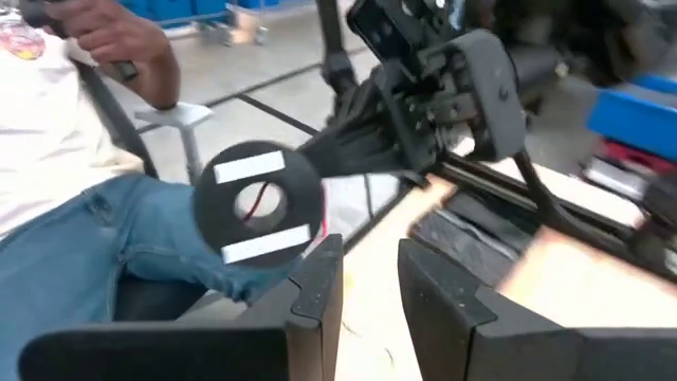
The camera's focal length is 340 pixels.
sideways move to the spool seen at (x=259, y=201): left: 53 mm
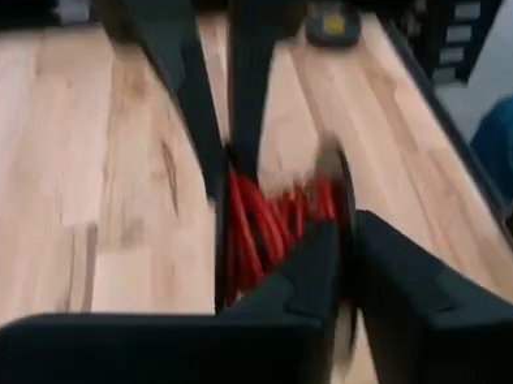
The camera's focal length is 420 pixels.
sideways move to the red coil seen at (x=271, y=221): left: 20 mm
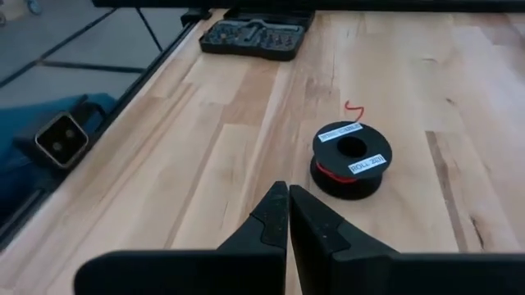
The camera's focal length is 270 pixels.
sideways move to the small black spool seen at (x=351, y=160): right: 62 mm
